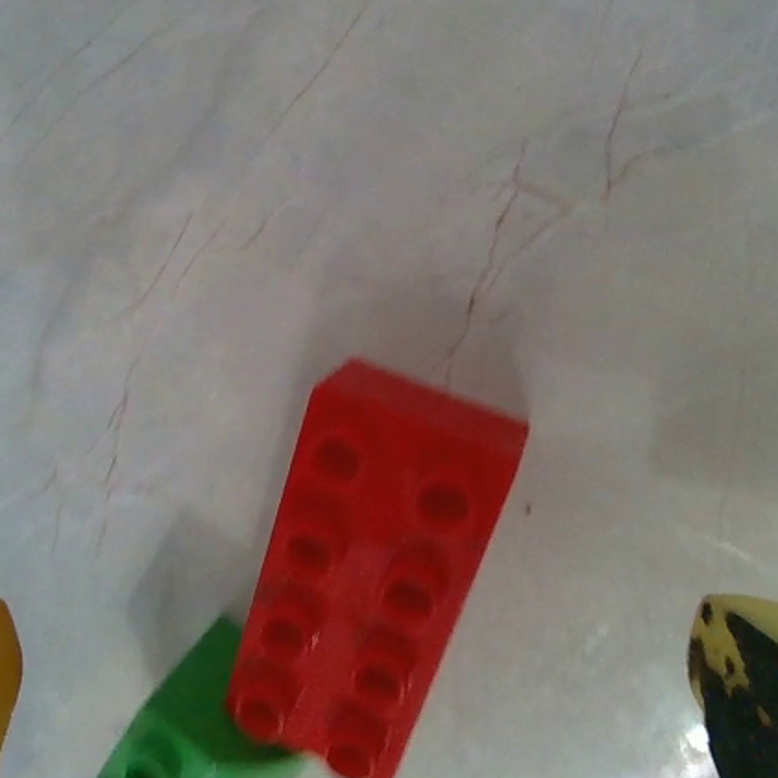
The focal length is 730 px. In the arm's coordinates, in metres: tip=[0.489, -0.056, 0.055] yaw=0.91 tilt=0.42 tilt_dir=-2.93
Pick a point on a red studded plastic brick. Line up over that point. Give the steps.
Red studded plastic brick: at (377, 571)
Spot straight below the gripper: (383, 581)
Offset right in the picture ≈ -0.001 m
Offset up in the picture ≈ 0.001 m
Picture right, in the arm's axes = (cos(yaw), sin(yaw)) = (cos(0.91), sin(0.91)) = (0.614, 0.790)
Picture up, in the arm's axes = (-sin(yaw), cos(yaw)) = (-0.790, 0.614)
Move = offset right × picture right + offset up × picture up = -0.001 × (0.614, 0.790) + 0.001 × (-0.790, 0.614) = (-0.001, 0.000) m
Target = tip + move = (0.489, -0.056) + (-0.001, 0.000) = (0.488, -0.056) m
Length of the move = √((-0.001)² + 0.000²) = 0.001 m
Lined up already (within 0.02 m)? 0.001 < 0.02, so yes
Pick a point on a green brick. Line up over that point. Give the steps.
Green brick: at (174, 756)
Spot straight below the gripper: (383, 581)
Offset right in the picture ≈ -0.034 m
Offset up in the picture ≈ -0.034 m
Picture right, in the arm's axes = (cos(yaw), sin(yaw)) = (cos(0.91), sin(0.91)) = (0.614, 0.790)
Picture up, in the arm's axes = (-sin(yaw), cos(yaw)) = (-0.790, 0.614)
Move = offset right × picture right + offset up × picture up = -0.034 × (0.614, 0.790) + (-0.034) × (-0.790, 0.614) = (0.006, -0.048) m
Target = tip + move = (0.489, -0.056) + (0.006, -0.048) = (0.495, -0.104) m
Length of the move = √(0.006² + (-0.048)²) = 0.048 m
Lined up already (within 0.02 m)? 0.048 ≥ 0.02, so no
